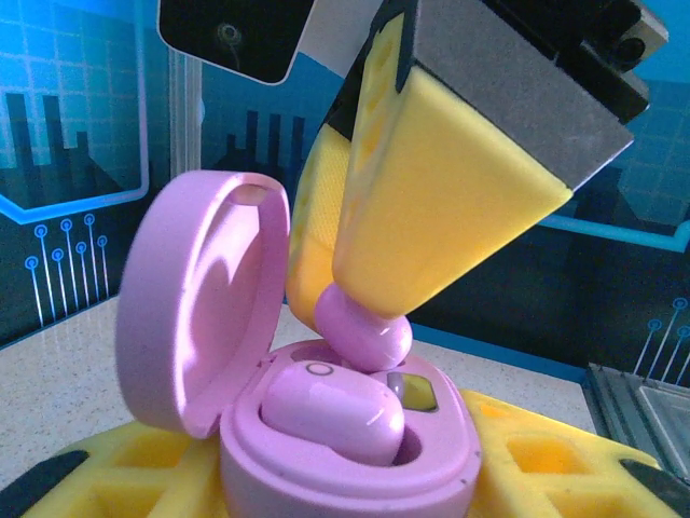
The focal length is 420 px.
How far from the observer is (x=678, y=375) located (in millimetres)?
599

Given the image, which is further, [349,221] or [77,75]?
[77,75]

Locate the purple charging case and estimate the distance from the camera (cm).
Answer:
[356,479], 4.9 cm

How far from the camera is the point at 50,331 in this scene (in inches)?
21.75

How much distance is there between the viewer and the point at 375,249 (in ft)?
0.231

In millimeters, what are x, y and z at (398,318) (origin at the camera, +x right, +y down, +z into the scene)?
(10, 11, 79)

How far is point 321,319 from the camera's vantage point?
8.1cm

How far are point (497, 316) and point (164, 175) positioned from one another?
2.014ft

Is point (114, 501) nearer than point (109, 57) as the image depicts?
Yes

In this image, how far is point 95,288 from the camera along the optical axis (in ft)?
2.135

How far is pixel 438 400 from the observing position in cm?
7.1

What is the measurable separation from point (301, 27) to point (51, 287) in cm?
61.2

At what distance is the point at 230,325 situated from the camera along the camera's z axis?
0.282ft

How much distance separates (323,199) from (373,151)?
0.036 meters

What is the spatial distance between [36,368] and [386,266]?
1.853 feet

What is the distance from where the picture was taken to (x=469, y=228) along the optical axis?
6.8 centimetres

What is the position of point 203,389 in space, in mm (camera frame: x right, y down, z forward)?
(-24, 22, 70)

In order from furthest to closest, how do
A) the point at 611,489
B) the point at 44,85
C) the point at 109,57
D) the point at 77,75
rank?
the point at 109,57, the point at 77,75, the point at 44,85, the point at 611,489
